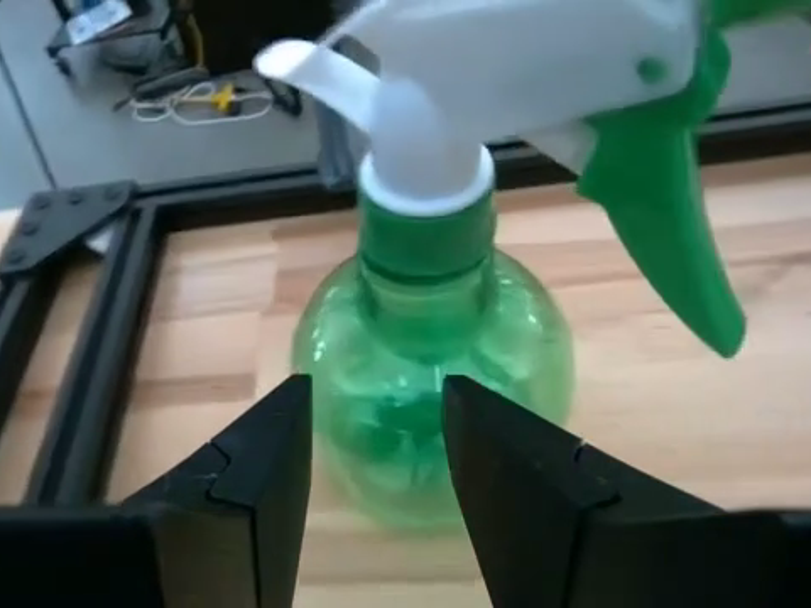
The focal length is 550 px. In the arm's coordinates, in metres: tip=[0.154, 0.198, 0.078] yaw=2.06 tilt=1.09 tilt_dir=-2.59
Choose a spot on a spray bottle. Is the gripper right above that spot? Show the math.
Spray bottle: pixel (590, 76)
Spot straight below the gripper: (392, 560)
Error right in the picture: about 0.033 m
Error up in the picture: about 0.020 m
Picture right, in the arm's axes = (cos(yaw), sin(yaw)) = (cos(2.06), sin(2.06)) = (-0.470, 0.883)
Picture up, in the arm's axes = (-sin(yaw), cos(yaw)) = (-0.883, -0.470)
Move = error right * picture right + error up * picture up = 0.033 * (-0.470, 0.883) + 0.020 * (-0.883, -0.470) = (-0.033, 0.020) m
Target = tip + move = (0.154, 0.198) + (-0.033, 0.020) = (0.121, 0.218) m
Distance to move = sqrt((-0.033)^2 + 0.020^2) = 0.039 m
Lined up (within 0.02 m)? 0.039 >= 0.02, so no
